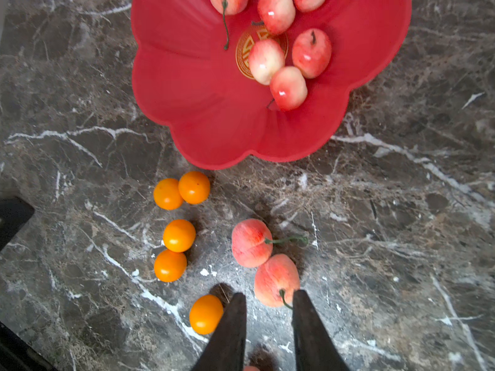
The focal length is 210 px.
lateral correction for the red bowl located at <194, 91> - Left by 0.09 meters.
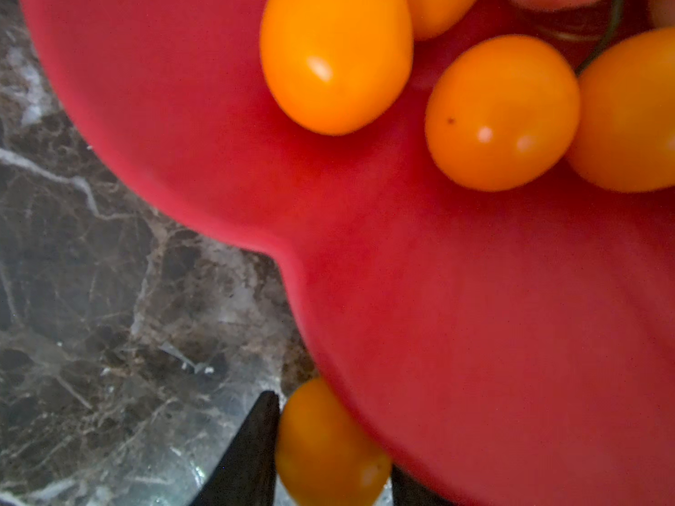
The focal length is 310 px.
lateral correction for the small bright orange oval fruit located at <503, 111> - Right by 0.04 meters.
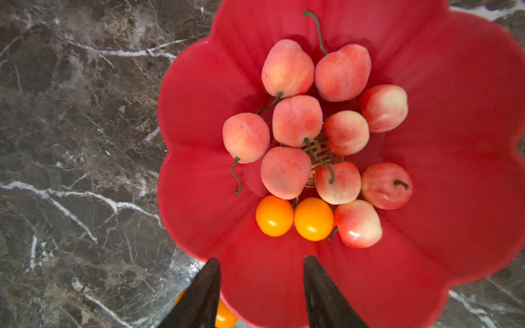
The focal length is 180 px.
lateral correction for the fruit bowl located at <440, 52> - Right by 0.12 meters.
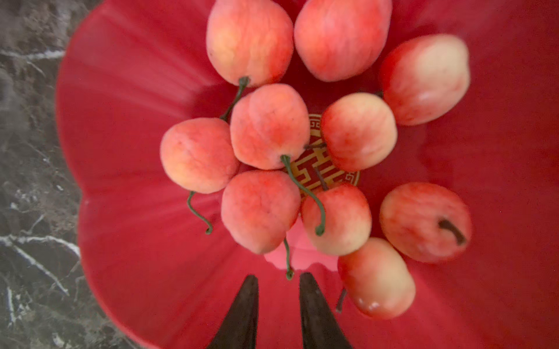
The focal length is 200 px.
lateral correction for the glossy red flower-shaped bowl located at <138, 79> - Left by 0.08 meters.
